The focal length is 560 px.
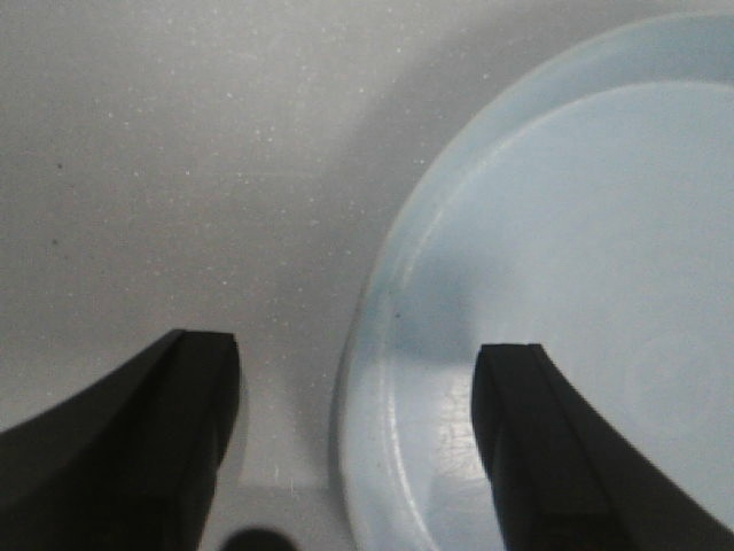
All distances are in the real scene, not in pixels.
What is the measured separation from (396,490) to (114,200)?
0.099m

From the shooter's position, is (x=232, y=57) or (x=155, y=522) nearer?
(x=155, y=522)

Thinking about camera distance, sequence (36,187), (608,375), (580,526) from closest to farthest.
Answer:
1. (580,526)
2. (36,187)
3. (608,375)

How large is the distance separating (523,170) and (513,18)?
3.8 cm

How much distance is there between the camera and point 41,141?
0.129m

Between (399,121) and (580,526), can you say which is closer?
(580,526)

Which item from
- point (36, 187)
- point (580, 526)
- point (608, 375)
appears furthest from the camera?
point (608, 375)

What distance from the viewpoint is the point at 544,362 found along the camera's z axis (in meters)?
0.104

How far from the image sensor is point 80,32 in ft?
0.423

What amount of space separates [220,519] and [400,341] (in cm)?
6.2

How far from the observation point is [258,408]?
0.458 ft

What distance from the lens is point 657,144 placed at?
149 mm

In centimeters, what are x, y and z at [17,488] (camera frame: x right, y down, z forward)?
(-3.9, 2.7, 6.3)

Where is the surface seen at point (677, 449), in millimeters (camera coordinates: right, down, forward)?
(85, 55, 156)

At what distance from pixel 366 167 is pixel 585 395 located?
0.275 feet

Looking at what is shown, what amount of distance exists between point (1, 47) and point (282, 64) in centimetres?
6.2

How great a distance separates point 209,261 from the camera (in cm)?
13.6

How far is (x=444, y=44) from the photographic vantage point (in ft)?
0.460

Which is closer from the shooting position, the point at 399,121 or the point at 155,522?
the point at 155,522

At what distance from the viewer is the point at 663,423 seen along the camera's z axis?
0.507 feet

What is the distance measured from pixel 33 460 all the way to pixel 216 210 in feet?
0.247

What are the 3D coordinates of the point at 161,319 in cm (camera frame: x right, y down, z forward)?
(-4.9, 1.7, 13.5)

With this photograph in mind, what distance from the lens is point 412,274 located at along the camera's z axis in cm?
14.2
